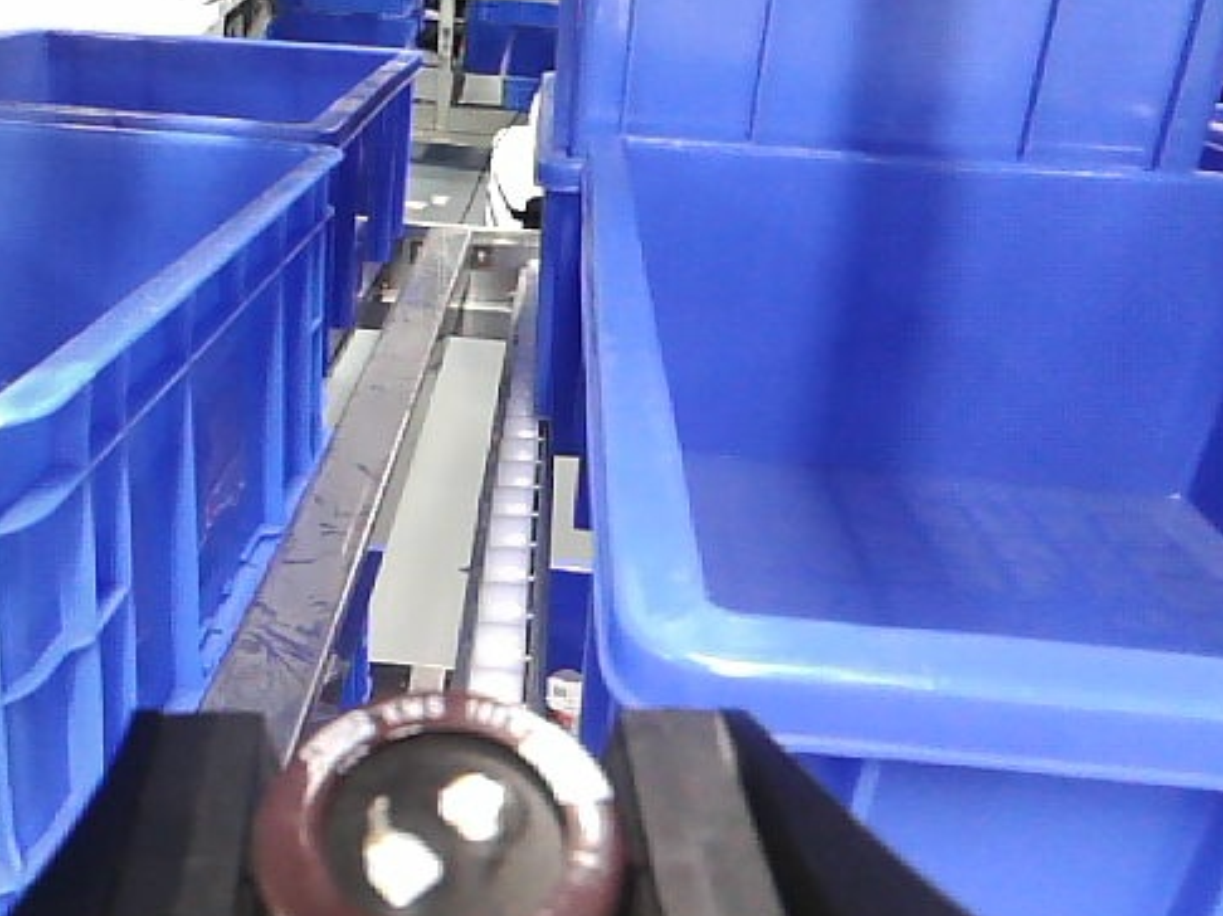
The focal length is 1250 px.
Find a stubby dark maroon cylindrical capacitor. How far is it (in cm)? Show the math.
Position in the image: (434, 841)
Edge pixels: (262, 900), (617, 900)
Span in the image = 617 - 262 = 355 px
Real span: about 2.5 cm
Distance from the camera = focal length * real span / span in the image = 1250 * 2.5 / 355 = 8.8 cm
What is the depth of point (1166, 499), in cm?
65.7
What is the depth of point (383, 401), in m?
0.72
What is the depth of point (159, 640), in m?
0.42
